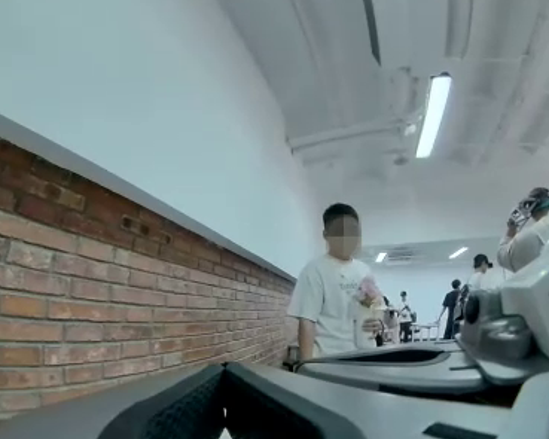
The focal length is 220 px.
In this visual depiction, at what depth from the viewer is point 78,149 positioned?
14.28 inches

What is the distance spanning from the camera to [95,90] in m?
0.414

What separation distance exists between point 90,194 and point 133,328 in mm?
426

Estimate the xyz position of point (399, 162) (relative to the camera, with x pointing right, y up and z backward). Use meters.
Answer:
(1.596, 0.744, -2.821)

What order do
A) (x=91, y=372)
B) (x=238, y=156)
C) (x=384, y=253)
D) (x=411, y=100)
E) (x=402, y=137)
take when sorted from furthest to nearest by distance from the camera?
(x=384, y=253)
(x=402, y=137)
(x=411, y=100)
(x=238, y=156)
(x=91, y=372)

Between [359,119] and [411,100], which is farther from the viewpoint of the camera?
[359,119]

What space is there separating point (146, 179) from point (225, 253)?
66.9cm

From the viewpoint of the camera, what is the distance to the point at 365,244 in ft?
11.886

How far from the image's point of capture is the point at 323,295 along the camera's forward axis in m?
1.096

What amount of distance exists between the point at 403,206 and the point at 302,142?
2.296 metres

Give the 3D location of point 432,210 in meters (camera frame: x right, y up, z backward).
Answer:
(2.561, 0.216, -3.463)

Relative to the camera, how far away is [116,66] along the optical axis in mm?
477

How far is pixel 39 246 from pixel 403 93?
10.017ft

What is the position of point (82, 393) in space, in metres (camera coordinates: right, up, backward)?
(-0.479, -0.440, -0.330)

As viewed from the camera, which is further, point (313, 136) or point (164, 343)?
point (313, 136)

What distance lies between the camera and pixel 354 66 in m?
1.988

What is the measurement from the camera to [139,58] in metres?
0.559

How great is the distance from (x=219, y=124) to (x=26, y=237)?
87.6 centimetres

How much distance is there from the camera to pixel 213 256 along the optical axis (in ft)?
3.372

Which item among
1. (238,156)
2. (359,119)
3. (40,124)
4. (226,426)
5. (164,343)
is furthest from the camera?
(359,119)

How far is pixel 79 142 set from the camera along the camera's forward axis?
1.203ft

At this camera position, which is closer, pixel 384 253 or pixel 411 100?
pixel 411 100

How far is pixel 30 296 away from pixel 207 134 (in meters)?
0.823
